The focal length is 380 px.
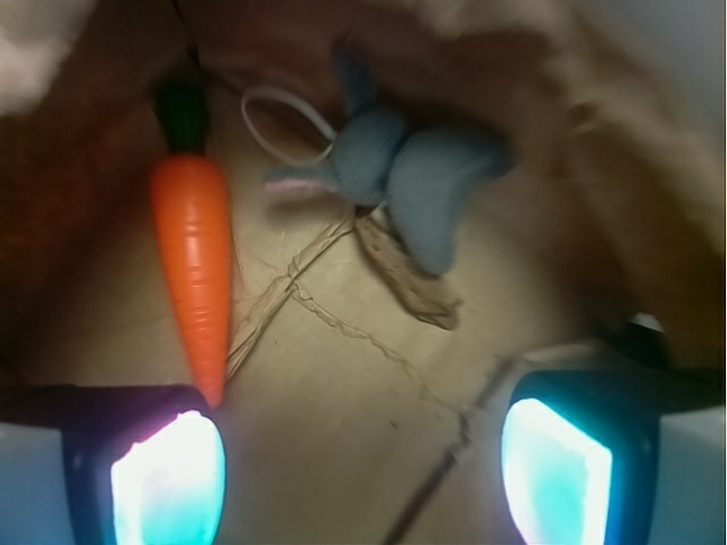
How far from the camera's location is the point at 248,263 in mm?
167

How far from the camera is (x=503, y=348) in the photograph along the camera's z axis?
0.182 metres

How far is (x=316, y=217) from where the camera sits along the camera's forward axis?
0.572 feet

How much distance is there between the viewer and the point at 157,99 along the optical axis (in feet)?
0.522

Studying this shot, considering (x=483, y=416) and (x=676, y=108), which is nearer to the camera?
(x=676, y=108)

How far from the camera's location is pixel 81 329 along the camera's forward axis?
15.4 cm

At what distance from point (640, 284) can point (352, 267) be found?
0.117 m

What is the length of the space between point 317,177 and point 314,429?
11.0cm

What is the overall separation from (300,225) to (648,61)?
5.31 inches

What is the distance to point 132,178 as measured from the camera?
0.162 meters

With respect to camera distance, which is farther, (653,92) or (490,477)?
(490,477)

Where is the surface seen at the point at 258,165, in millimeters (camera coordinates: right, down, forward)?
(-40, -52, 171)

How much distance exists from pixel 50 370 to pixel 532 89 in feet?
0.686

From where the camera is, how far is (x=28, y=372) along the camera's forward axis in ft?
0.489

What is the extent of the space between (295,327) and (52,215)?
11.5 centimetres

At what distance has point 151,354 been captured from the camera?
0.520 feet

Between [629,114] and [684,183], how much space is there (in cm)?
2.4

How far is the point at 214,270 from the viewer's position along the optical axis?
0.472 feet

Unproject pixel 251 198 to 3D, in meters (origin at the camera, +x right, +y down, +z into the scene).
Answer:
(-0.043, -0.036, 0.170)

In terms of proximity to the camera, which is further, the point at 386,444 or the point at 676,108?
the point at 386,444

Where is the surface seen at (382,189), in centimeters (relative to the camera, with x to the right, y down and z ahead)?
(1.4, -3.5, 14.5)
